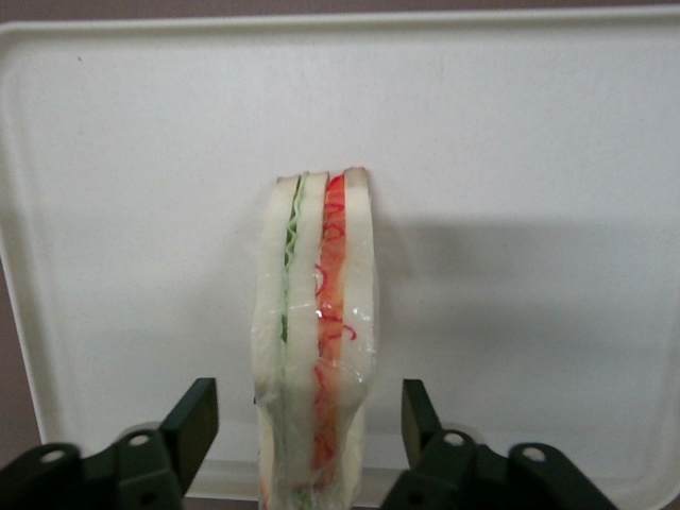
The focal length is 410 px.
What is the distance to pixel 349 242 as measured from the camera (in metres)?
0.186

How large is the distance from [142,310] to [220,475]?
0.117 meters

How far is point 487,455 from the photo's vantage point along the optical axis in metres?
0.111

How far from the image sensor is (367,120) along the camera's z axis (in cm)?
20.4

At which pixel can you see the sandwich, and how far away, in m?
(317, 318), 0.167 m

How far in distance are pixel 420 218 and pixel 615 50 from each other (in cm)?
11.7

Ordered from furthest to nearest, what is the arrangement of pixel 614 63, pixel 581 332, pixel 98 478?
pixel 581 332, pixel 614 63, pixel 98 478

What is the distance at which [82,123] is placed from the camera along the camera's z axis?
0.213 meters

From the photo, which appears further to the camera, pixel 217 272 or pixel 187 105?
pixel 217 272

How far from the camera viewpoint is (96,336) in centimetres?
24.4

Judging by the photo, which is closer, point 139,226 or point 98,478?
point 98,478

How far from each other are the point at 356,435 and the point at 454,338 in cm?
9.6

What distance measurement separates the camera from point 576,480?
93 millimetres

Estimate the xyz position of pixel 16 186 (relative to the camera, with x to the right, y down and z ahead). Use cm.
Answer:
(-17.7, -4.0, 22.3)

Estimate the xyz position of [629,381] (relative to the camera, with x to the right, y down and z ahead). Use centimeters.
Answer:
(16.1, 6.8, 22.9)

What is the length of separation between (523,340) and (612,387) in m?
0.059

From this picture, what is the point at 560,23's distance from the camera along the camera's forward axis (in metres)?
0.188

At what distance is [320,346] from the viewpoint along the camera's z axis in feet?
0.526
